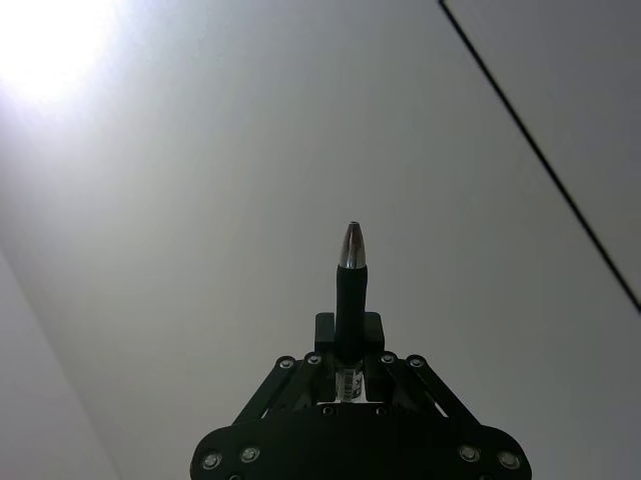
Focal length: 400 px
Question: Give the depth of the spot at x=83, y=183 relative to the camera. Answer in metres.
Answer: Roughly 0.625 m.

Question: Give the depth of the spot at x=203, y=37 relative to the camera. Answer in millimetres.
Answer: Maybe 459 mm.

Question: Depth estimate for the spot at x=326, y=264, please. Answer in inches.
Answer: Roughly 17.1 in from the viewpoint.

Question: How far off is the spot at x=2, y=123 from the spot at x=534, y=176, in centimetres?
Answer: Estimated: 86.2 cm.

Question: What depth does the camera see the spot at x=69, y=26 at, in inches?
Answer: Its depth is about 22.7 in.

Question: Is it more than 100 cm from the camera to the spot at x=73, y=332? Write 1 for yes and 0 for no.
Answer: 0

